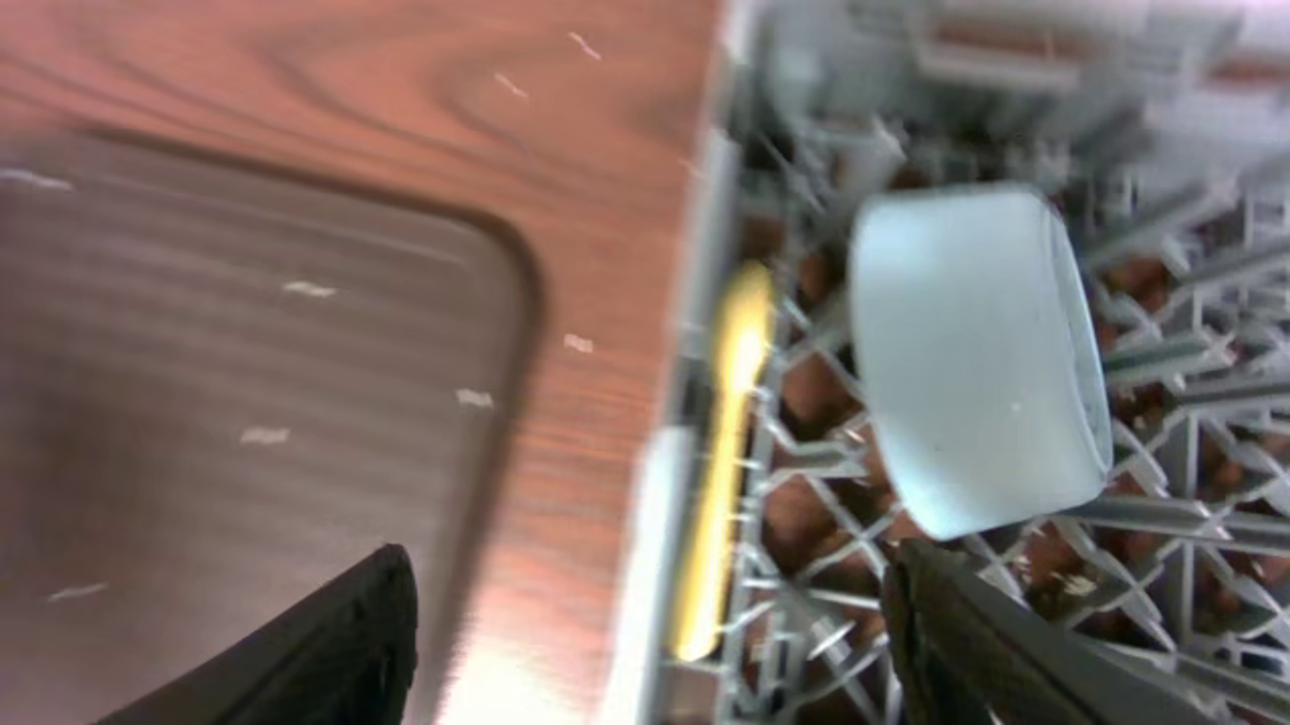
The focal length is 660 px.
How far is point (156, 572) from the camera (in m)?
0.290
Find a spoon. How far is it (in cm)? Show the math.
Pixel: (746, 315)
Endpoints: (695, 659), (753, 263)
Apparent size = √((753 − 695)² + (659 − 263)²) = 400 px
True size ≈ 15.9 cm
Distance from the camera = focal length × true size ÷ apparent size = 660 × 15.9 ÷ 400 = 26.2 cm
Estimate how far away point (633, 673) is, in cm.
18.3
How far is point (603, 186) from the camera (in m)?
0.316
